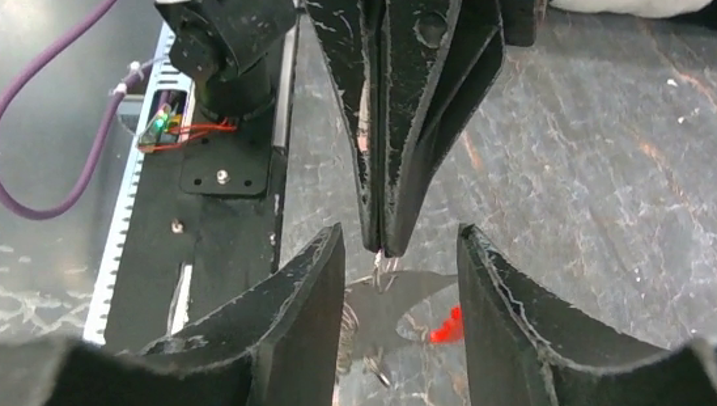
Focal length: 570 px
Q1. From where this photo was taken, how far away is the point at (241, 87)?
A1. roughly 45.8 centimeters

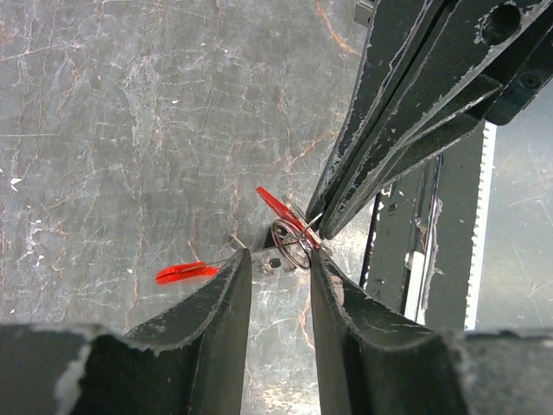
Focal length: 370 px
Q2. From where this photo was taken, how far away is the point at (484, 171)?
A2. roughly 42.0 centimeters

